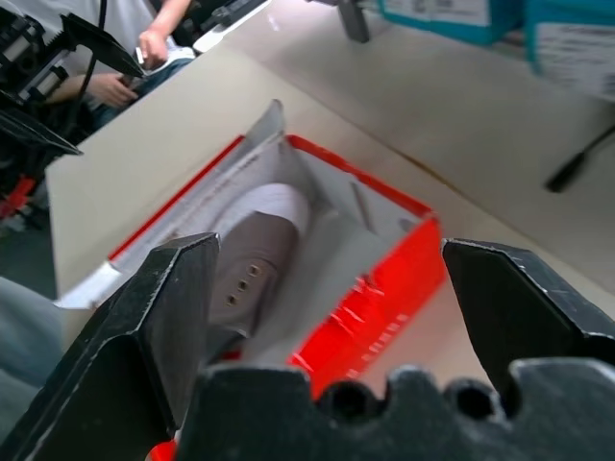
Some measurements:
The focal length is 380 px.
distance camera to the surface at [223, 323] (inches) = 10.2
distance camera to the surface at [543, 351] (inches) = 2.5
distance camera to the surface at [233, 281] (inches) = 10.5
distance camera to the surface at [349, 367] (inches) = 8.6
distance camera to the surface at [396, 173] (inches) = 13.0
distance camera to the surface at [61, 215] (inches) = 21.6
